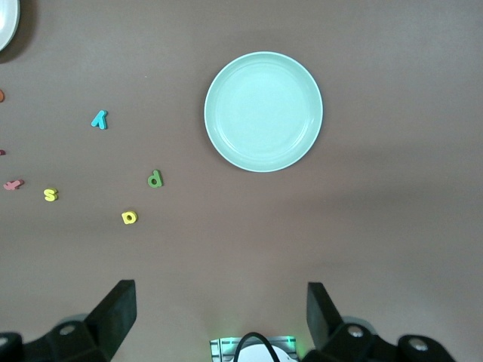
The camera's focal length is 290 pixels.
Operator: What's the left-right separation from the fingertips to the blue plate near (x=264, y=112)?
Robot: 2.0 in to the right.
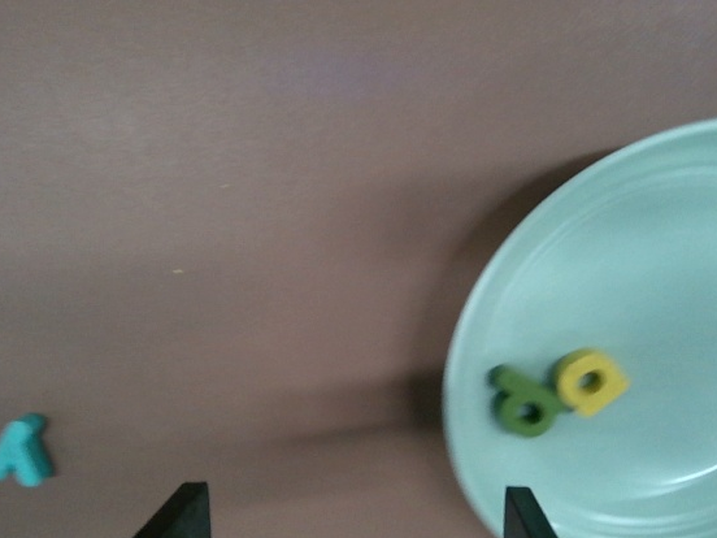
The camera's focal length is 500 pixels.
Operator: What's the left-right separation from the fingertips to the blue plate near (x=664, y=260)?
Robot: 4.7 in to the right.
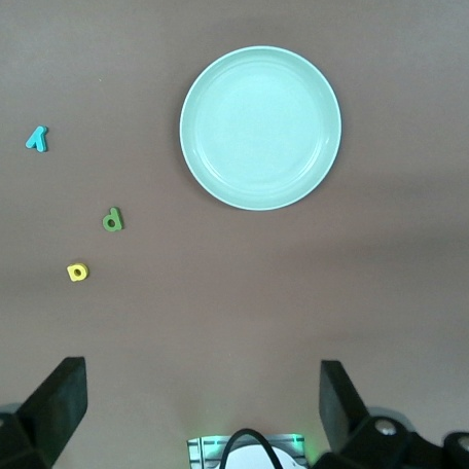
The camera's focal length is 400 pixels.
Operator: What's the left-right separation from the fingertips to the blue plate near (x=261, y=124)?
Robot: 2.0 in to the right.
